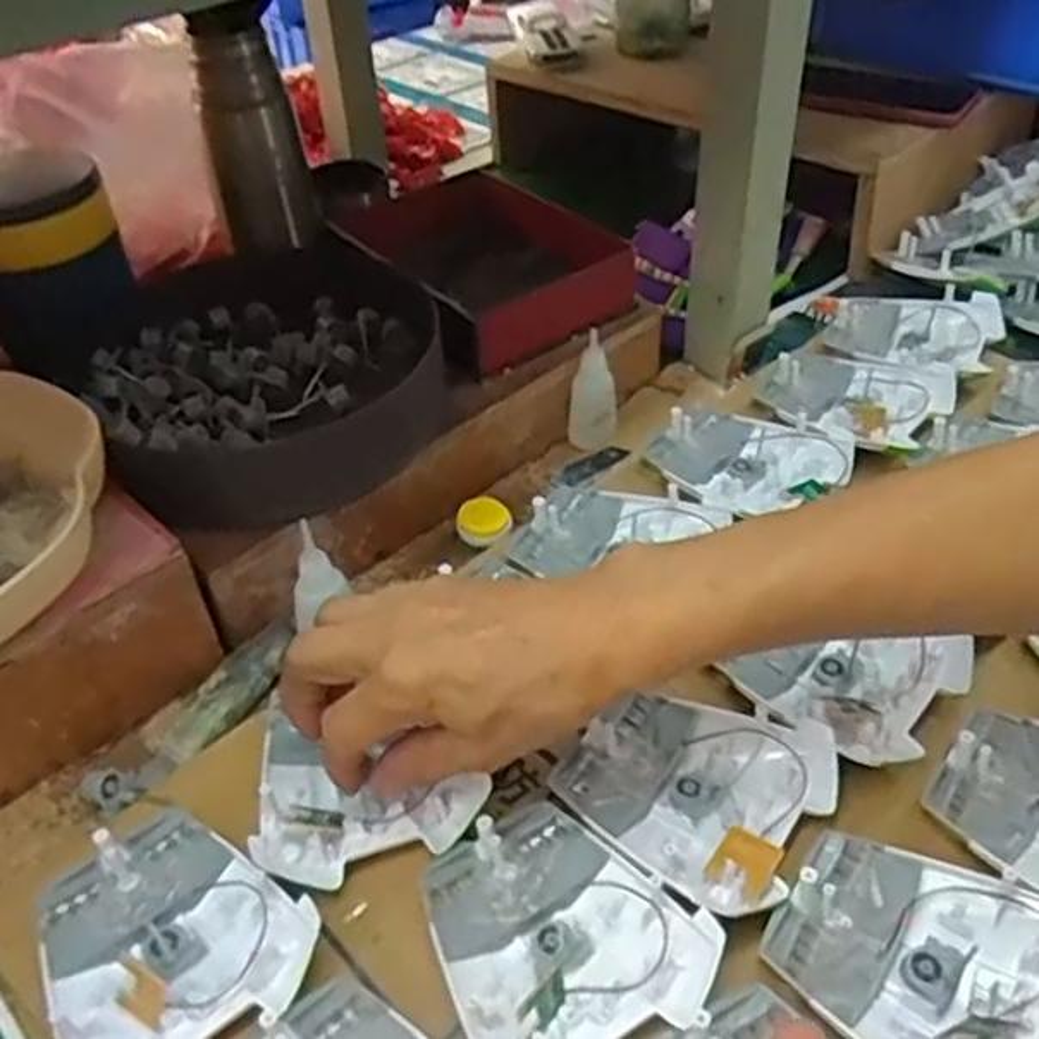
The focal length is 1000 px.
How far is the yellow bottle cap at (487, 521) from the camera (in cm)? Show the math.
Opposite edges: (455, 521), (513, 521)
Actual size ≈ 3.4 cm
Apparent size = 513 - 455 = 58 px
Depth = focal length × actual size / apparent size = 1000 × 3.4 / 58 = 58.6 cm
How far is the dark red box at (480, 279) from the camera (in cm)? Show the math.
Opposite edges: (339, 221), (633, 306)
Actual size ≈ 20.8 cm
Apparent size = √((633 - 339)² + (306 - 221)²) = 306 px
Depth = focal length × actual size / apparent size = 1000 × 20.8 / 306 = 68.0 cm
